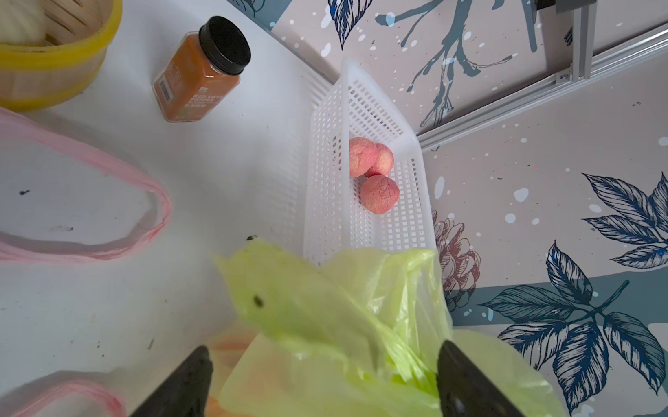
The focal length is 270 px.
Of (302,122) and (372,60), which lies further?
(372,60)

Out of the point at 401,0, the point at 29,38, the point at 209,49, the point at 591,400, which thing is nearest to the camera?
the point at 29,38

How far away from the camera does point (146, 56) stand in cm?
27.0

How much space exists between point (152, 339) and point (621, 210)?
33.36 inches

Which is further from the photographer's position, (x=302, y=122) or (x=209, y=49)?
(x=302, y=122)

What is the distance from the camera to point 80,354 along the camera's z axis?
18.4 cm

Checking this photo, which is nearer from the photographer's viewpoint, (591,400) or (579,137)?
(591,400)

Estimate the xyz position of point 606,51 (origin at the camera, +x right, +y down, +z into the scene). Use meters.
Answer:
(0.604, -0.327, 0.633)

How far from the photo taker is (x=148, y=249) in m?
0.232

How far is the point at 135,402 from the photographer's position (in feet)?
0.663

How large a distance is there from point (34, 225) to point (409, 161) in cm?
54.3

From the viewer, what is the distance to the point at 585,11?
1.586 ft

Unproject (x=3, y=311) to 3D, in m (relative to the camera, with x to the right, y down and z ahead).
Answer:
(-0.206, 0.060, 0.161)

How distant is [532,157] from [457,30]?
1.181 feet

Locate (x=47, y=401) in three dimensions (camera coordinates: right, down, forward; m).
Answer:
(-0.181, 0.114, 0.167)

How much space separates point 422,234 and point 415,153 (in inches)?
6.45

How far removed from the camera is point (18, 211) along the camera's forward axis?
17.5cm

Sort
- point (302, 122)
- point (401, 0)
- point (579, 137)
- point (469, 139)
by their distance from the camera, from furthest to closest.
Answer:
point (469, 139) > point (579, 137) > point (401, 0) > point (302, 122)

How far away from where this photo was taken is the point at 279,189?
376 millimetres

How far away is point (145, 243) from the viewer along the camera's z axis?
22.9 centimetres

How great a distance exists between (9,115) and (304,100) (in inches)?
14.58

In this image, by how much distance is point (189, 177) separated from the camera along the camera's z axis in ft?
0.909

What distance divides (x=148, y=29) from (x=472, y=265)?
2.685ft
